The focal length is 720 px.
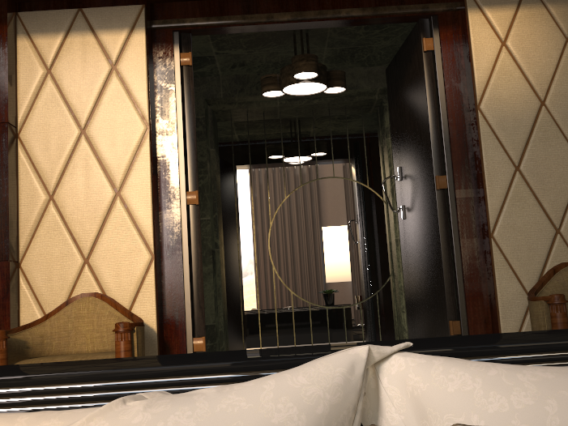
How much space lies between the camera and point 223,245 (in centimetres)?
511

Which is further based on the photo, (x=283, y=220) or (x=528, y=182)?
(x=283, y=220)

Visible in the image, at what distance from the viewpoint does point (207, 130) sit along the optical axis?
4.92 m

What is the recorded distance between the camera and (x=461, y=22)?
343 centimetres

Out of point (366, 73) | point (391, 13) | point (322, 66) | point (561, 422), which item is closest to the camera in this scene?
point (561, 422)

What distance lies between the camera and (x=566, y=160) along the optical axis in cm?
323

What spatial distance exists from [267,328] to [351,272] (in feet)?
2.31

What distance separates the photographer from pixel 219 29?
137 inches

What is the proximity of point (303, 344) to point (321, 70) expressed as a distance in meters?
1.96

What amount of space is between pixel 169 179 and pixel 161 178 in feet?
0.12

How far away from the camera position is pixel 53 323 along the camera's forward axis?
2969mm

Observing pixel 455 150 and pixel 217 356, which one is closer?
pixel 217 356

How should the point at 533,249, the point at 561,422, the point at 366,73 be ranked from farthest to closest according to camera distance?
the point at 366,73
the point at 533,249
the point at 561,422

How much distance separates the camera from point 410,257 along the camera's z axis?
12.9 feet

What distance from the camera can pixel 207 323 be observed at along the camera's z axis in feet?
15.5

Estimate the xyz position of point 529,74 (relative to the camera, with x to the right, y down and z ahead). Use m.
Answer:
(1.12, -0.64, 3.28)

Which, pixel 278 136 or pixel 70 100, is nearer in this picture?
pixel 70 100

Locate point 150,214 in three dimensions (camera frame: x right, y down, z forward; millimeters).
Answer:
(-596, 5, 3201)

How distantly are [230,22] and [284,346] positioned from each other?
8.03 feet

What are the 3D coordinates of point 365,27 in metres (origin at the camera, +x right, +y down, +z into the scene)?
(0.48, -1.09, 4.20)

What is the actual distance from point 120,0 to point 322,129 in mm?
2166

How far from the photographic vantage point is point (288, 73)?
4083 millimetres

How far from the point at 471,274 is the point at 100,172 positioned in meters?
1.75
